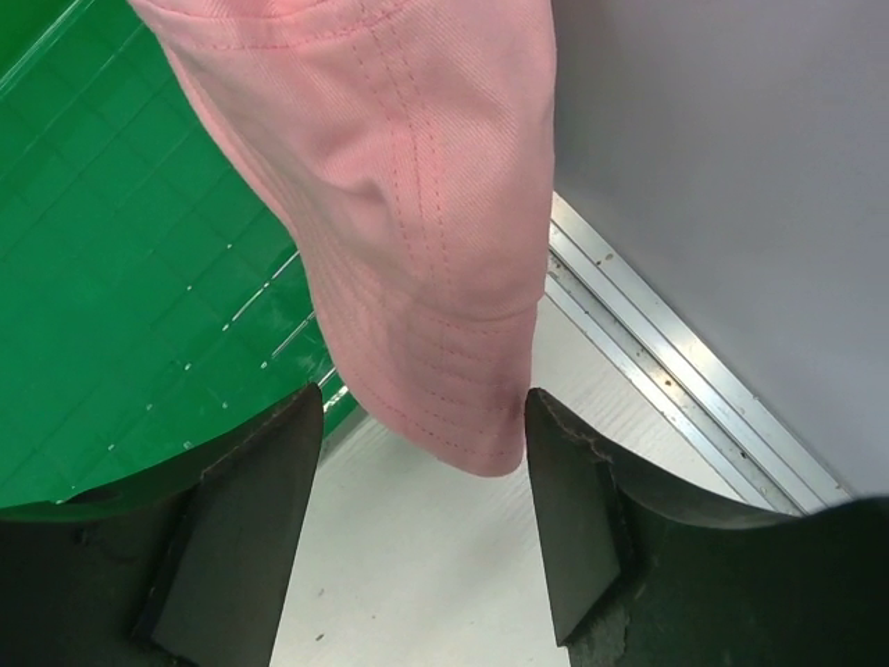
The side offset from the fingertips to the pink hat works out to 0.6 centimeters to the left.
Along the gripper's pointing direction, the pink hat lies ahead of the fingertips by 2.7 centimeters.
